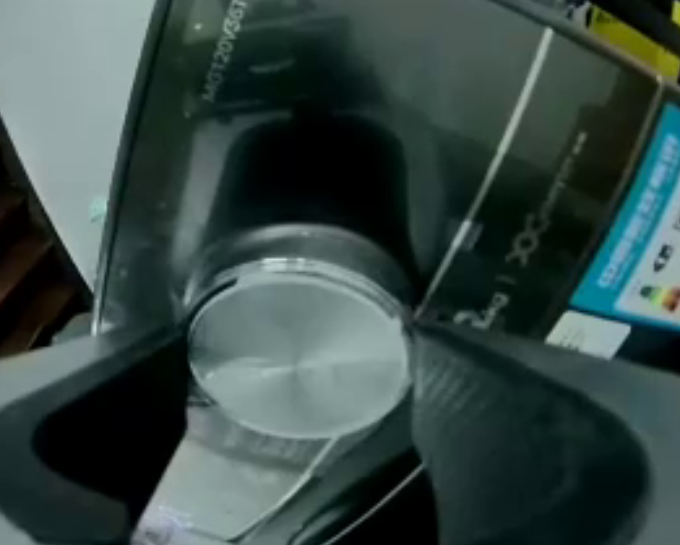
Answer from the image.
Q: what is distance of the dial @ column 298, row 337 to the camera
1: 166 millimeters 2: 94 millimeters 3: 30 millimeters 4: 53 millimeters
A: 2
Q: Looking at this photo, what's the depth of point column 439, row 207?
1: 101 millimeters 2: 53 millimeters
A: 1
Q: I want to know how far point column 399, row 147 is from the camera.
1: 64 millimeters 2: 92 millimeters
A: 2
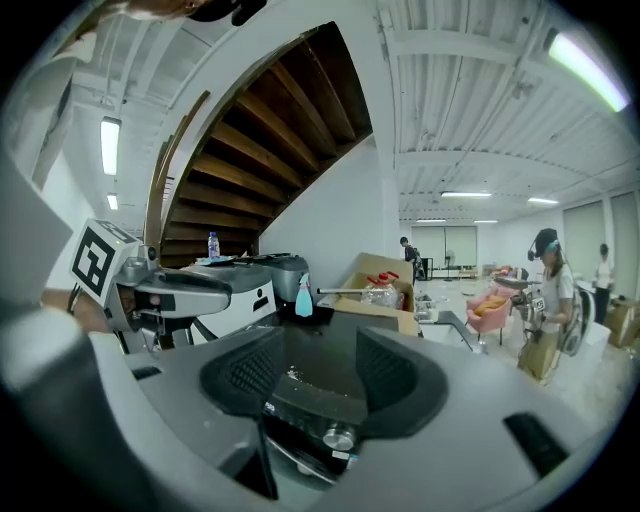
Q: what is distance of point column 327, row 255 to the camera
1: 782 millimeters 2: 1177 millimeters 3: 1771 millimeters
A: 3
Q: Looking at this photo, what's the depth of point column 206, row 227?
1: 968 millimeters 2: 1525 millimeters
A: 2
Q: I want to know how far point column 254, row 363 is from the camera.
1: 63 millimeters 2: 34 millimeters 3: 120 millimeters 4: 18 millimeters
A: 1
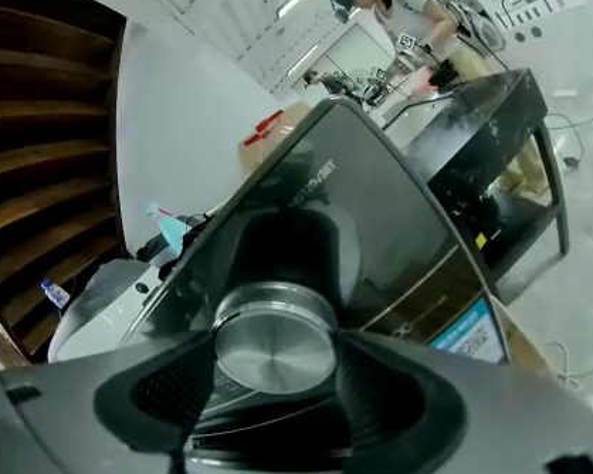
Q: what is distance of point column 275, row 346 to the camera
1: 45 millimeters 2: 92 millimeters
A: 2
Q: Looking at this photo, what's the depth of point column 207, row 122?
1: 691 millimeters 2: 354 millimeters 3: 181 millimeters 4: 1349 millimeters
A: 4
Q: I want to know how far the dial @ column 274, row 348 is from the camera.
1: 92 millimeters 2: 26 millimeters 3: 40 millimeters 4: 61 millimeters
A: 1
